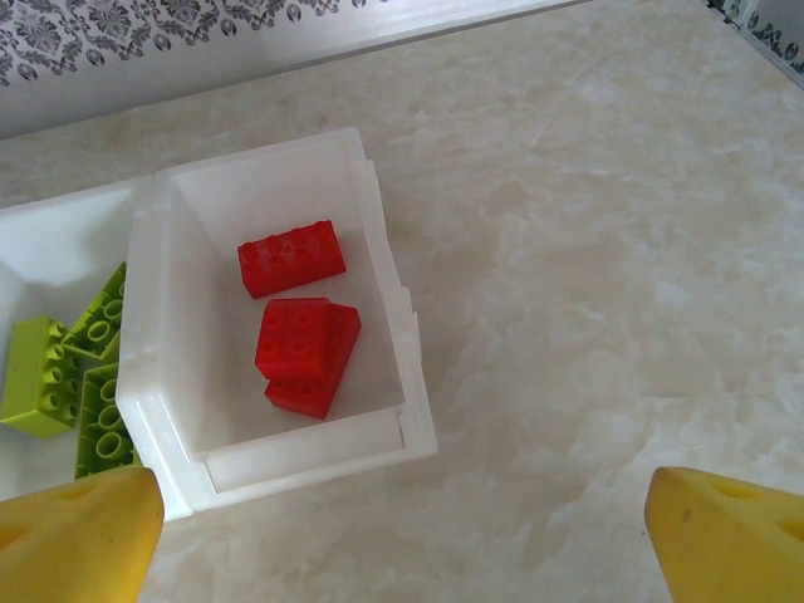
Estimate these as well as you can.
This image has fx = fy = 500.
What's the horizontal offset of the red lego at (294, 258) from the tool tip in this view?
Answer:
Left: 0.068 m.
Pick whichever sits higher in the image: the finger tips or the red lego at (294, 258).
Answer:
The red lego at (294, 258).
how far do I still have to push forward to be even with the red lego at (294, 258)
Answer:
0.226 m.
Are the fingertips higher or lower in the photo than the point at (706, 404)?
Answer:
Lower.
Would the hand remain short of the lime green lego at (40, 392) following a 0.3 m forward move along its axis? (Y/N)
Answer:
N.
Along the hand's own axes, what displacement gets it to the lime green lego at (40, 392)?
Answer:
Left: 0.198 m, then down: 0.086 m, then forward: 0.153 m.
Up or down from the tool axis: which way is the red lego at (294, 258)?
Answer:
Down.
